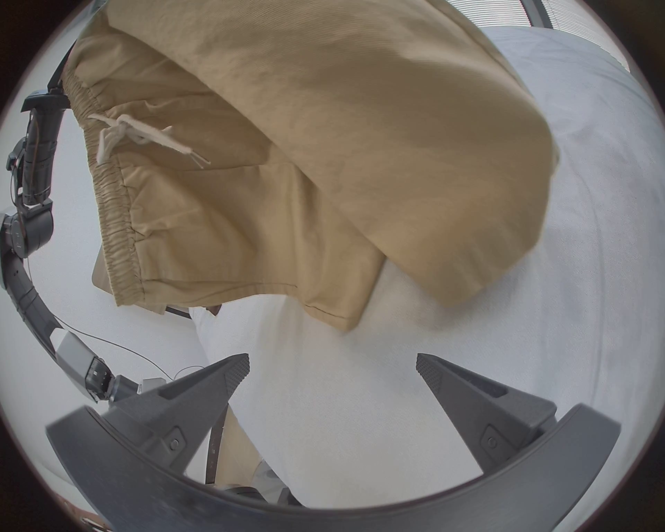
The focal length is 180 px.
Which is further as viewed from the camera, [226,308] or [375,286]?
[226,308]

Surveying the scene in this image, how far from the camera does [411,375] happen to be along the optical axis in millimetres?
113

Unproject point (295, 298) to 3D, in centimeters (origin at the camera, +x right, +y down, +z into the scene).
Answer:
(-4.7, 4.1, 22.8)

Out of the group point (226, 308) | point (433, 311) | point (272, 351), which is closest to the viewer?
point (433, 311)

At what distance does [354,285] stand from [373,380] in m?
0.081

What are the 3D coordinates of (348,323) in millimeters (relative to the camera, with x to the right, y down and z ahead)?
(15, 51, 156)

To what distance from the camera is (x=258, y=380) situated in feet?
0.709

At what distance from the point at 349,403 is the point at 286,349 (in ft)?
0.339

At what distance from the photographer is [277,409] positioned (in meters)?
0.176

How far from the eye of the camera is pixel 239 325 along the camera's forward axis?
0.301m

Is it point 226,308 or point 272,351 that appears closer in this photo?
point 272,351

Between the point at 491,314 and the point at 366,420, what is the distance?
0.125 m

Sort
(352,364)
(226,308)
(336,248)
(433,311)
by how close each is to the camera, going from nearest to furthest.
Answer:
(433,311) < (352,364) < (336,248) < (226,308)

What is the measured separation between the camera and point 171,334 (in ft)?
1.979

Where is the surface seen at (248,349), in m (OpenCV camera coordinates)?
(-0.135, 0.134, 0.257)

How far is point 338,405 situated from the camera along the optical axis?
0.137m

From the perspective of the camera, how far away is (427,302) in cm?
12.7

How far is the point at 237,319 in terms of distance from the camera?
1.033 ft

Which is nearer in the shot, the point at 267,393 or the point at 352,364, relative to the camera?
the point at 352,364

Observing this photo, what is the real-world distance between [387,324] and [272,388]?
0.170 m

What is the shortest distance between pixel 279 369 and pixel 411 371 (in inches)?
6.24

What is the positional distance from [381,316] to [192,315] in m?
0.828

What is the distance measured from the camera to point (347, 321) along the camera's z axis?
155 millimetres
